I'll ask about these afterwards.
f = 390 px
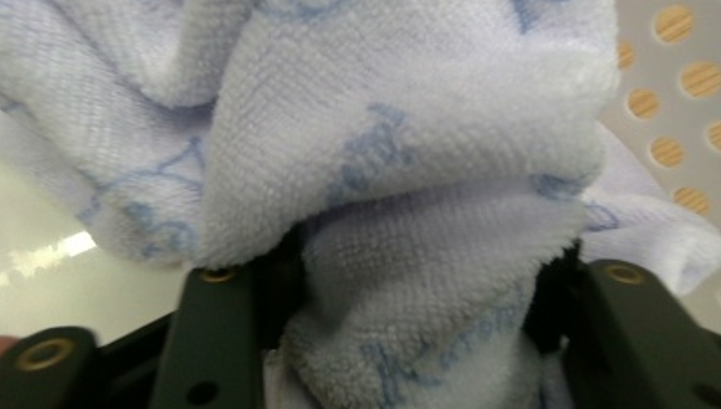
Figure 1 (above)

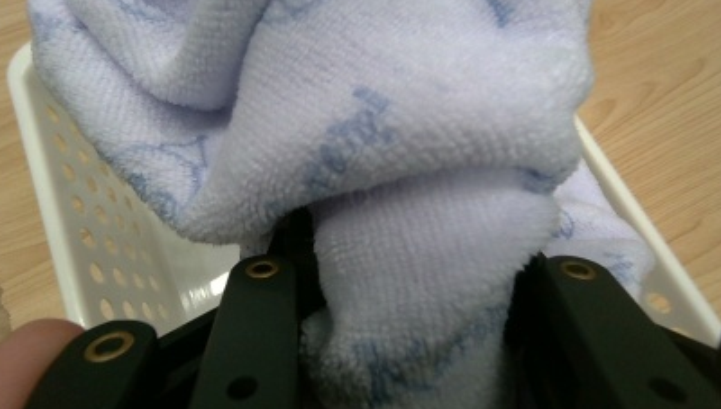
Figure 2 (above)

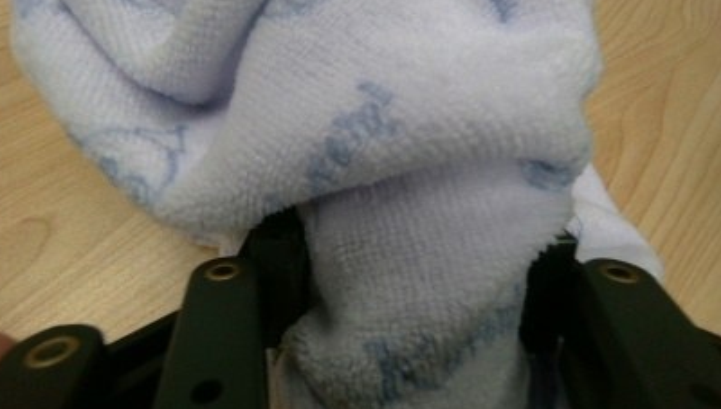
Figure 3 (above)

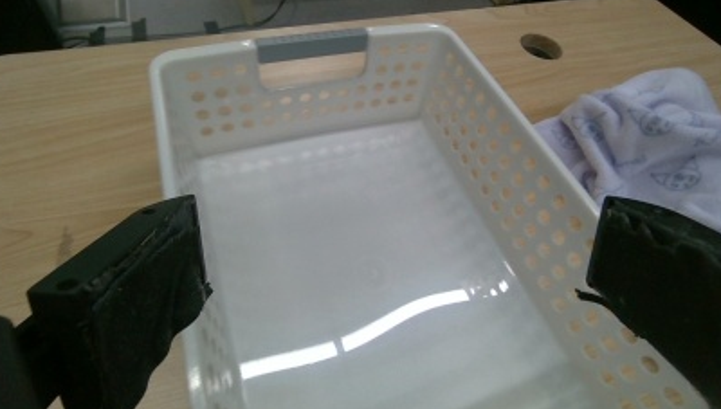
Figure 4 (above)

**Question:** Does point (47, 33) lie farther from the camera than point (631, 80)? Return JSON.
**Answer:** {"answer": true}

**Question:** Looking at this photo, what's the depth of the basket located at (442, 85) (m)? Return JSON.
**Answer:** {"answer_m": 0.307}

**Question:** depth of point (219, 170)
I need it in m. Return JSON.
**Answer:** {"answer_m": 0.290}

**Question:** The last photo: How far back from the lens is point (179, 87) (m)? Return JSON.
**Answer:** {"answer_m": 0.247}

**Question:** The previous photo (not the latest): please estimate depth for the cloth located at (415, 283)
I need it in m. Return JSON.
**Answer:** {"answer_m": 0.071}

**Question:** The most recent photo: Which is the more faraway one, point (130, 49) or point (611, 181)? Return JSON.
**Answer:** {"answer": "point (130, 49)"}

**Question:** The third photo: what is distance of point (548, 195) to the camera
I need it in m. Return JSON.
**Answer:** {"answer_m": 0.070}

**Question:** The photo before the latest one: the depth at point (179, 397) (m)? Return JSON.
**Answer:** {"answer_m": 0.048}

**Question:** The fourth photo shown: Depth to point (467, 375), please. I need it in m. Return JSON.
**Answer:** {"answer_m": 0.230}

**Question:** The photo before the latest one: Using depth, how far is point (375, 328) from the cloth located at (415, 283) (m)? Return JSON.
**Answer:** {"answer_m": 0.011}

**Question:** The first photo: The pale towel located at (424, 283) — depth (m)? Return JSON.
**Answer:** {"answer_m": 0.071}

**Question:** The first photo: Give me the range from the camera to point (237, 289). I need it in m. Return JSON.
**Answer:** {"answer_m": 0.071}

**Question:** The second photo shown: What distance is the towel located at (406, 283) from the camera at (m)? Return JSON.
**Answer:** {"answer_m": 0.068}

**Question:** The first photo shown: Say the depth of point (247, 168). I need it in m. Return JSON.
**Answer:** {"answer_m": 0.071}

